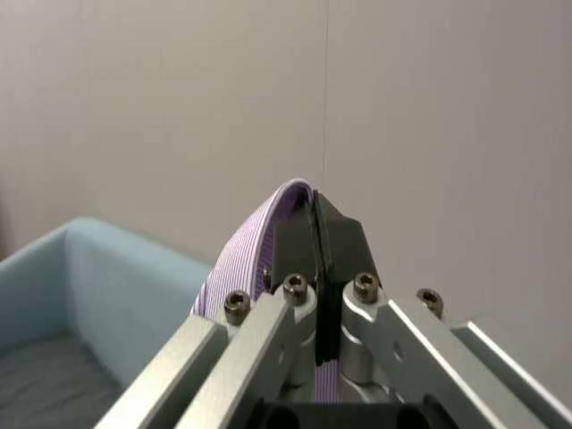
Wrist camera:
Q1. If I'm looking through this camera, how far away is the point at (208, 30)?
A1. 28.9 inches

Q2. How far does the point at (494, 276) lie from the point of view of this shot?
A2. 17.9 inches

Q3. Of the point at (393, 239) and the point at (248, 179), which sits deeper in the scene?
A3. the point at (248, 179)

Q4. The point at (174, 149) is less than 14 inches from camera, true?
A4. no

